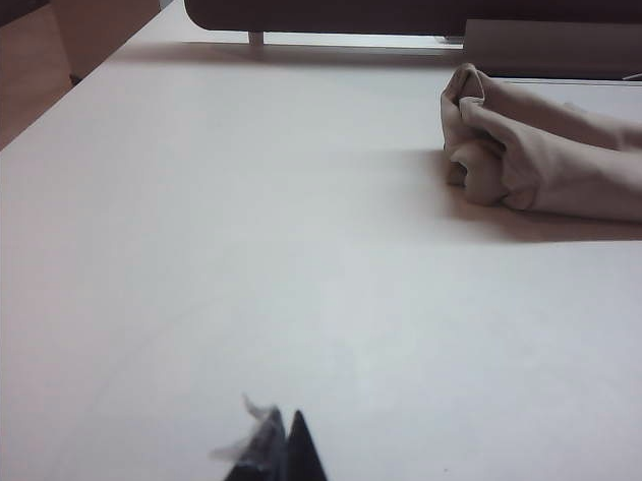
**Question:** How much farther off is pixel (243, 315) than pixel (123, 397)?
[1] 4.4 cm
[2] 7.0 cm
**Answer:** 1

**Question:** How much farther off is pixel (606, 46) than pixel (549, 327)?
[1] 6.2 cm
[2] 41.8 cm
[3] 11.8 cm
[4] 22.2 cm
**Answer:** 2

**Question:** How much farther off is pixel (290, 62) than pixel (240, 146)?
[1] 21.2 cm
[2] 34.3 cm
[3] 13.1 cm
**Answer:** 1

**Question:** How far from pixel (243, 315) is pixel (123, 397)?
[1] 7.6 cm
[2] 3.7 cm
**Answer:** 1

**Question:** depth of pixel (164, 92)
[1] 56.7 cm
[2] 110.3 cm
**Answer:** 1

